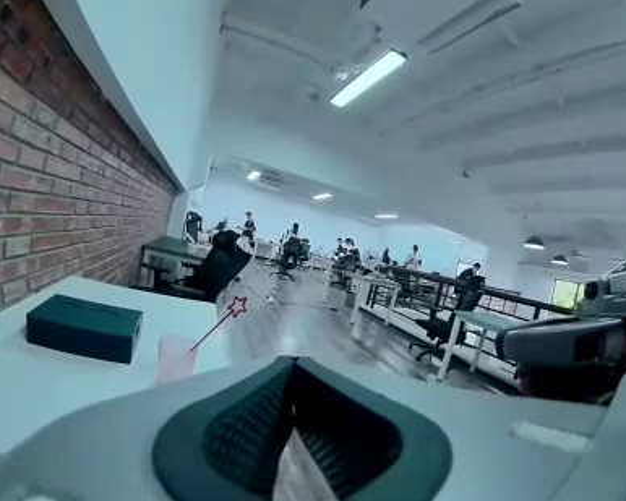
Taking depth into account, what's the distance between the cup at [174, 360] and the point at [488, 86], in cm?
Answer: 374.1 centimetres or so.
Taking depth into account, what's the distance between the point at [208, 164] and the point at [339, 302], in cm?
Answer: 342.2 centimetres or so.
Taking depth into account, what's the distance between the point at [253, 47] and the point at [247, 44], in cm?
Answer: 8.6 centimetres or so.
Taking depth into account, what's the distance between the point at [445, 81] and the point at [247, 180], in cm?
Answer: 352.0 centimetres or so.
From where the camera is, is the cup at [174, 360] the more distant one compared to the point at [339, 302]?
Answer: no
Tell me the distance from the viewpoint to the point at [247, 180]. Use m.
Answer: It's about 4.339 metres away.
